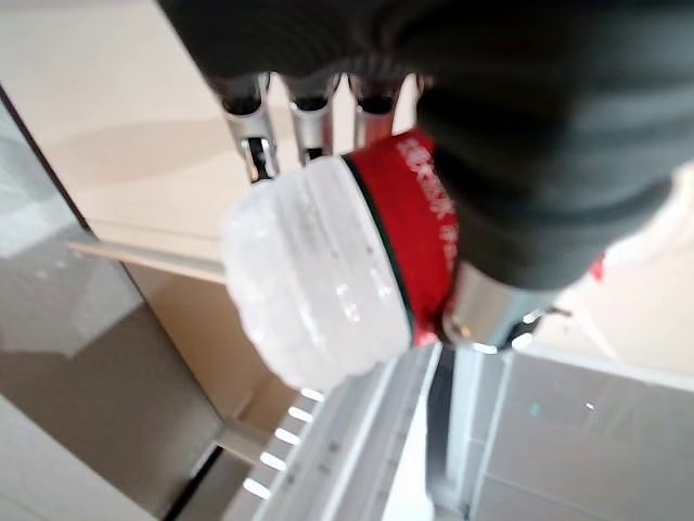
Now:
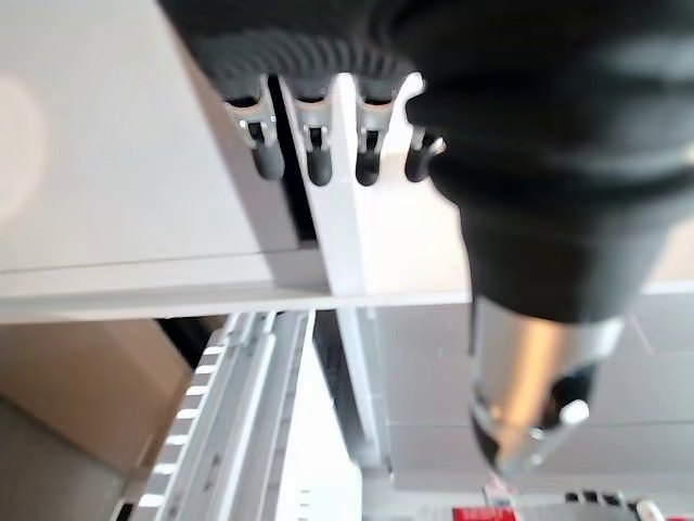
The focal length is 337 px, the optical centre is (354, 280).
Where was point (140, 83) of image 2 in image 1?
hidden
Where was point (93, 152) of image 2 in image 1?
hidden
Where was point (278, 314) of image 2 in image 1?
hidden
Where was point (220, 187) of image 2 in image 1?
hidden
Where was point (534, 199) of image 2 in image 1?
on the gripper
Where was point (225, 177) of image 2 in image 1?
hidden
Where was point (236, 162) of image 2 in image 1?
hidden
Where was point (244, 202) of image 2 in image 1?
hidden
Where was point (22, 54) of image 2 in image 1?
hidden
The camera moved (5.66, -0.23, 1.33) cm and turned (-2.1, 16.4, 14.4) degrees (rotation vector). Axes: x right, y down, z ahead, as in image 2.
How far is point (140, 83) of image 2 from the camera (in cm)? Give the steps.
In image 1: hidden, so can't triangulate
Estimated depth ≈ 26.0 cm
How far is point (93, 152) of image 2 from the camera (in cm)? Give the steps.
In image 1: hidden, so can't triangulate
Estimated depth ≈ 29.9 cm
